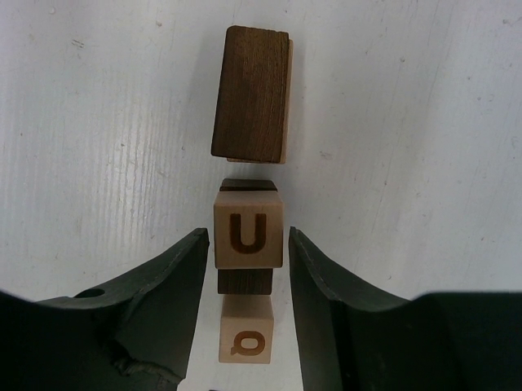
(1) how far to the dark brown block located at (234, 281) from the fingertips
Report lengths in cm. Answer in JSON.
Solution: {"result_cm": 3.7}
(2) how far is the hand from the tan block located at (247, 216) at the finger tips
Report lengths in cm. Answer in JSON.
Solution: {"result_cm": 1.7}
